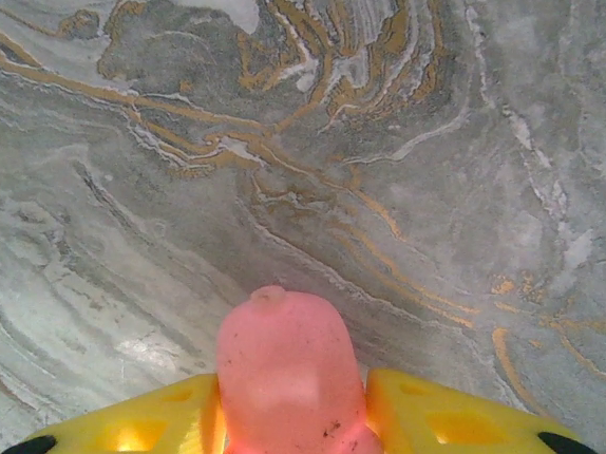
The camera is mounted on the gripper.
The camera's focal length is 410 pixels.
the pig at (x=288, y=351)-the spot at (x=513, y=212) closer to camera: pig at (x=288, y=351)
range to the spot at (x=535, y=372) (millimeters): 104
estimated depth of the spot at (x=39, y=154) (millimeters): 98
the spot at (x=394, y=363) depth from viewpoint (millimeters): 103
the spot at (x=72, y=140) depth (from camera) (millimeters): 97
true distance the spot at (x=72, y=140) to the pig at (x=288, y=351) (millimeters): 71
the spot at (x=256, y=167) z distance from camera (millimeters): 98
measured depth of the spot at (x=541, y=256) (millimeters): 100
